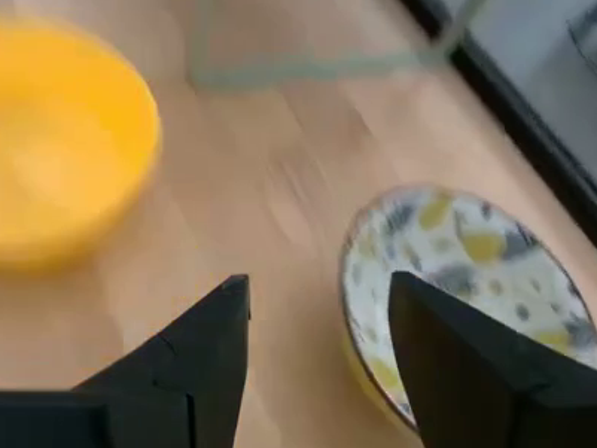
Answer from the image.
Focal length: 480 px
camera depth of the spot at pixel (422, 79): 36.6 cm
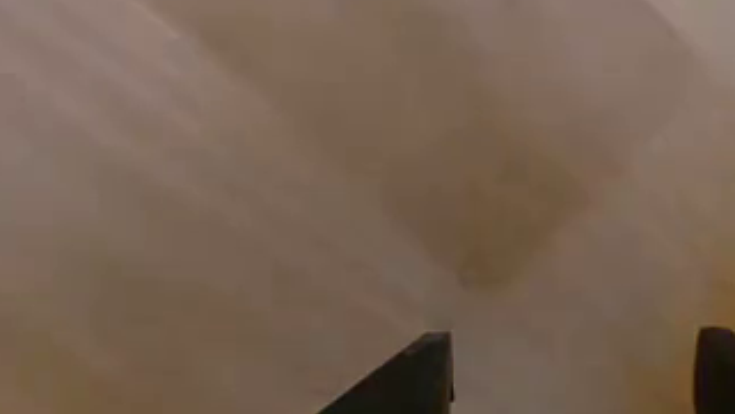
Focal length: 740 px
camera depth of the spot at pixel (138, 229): 11.8 cm
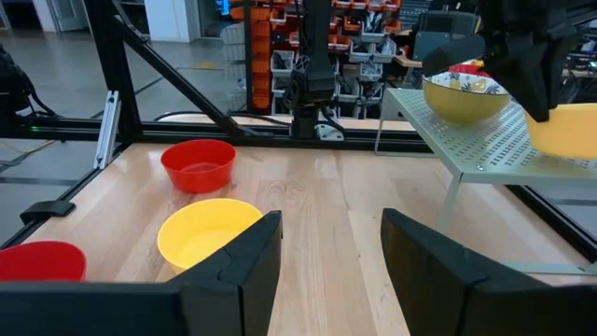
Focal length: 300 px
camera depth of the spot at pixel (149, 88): 339.8 cm
